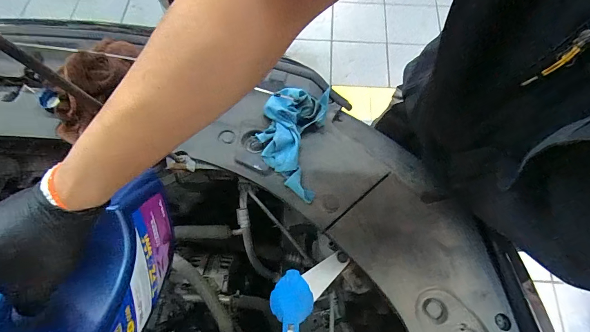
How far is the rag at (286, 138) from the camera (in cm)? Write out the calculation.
Opposite edges: (328, 87), (310, 203)
True span ≈ 17.6 cm
Span in pixels = √((328 - 310)² + (203 - 87)²) = 117 px
Focal length ≈ 330 px
Depth = focal length · true span / span in pixels = 330 · 17.6 / 117 = 49.6 cm
